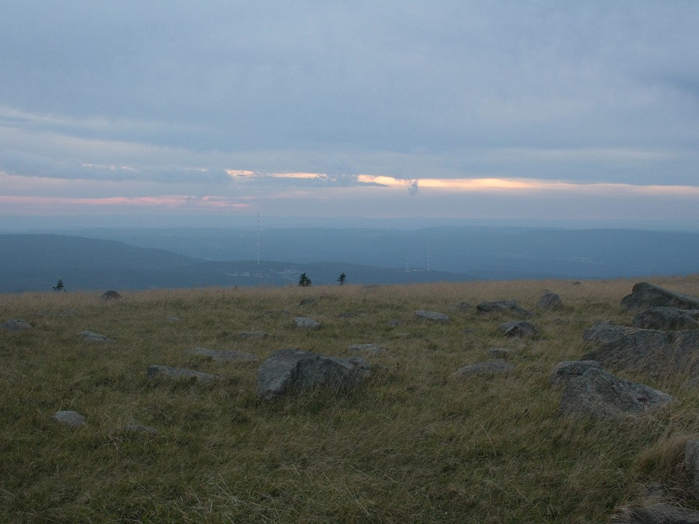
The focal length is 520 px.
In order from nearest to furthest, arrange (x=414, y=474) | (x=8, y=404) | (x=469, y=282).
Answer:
1. (x=414, y=474)
2. (x=8, y=404)
3. (x=469, y=282)

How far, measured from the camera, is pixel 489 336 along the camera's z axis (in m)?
13.5

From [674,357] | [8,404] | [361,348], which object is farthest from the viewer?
[361,348]

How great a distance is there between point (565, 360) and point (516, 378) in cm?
167

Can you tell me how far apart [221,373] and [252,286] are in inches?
758

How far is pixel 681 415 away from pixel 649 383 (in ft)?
7.08

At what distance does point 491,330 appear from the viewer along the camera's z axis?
46.3 feet

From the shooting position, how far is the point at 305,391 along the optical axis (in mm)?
8382

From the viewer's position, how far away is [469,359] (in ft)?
36.0

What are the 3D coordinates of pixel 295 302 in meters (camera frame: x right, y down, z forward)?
(-2.03, 1.55, 19.72)

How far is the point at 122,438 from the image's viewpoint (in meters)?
6.78

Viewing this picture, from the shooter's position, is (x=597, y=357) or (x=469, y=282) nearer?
(x=597, y=357)

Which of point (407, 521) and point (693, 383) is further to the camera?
point (693, 383)

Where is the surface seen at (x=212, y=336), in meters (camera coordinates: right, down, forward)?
(-3.65, 2.00, 14.01)

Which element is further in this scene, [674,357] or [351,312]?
[351,312]

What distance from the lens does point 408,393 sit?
865 cm

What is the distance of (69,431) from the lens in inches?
277

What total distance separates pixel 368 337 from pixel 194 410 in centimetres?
652

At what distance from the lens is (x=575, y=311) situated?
17.6 metres

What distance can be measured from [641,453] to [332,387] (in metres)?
4.46

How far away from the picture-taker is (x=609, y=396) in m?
7.25

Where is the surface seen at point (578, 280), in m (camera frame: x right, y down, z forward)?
(12.84, 1.05, 28.97)

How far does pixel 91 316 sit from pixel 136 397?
953 cm
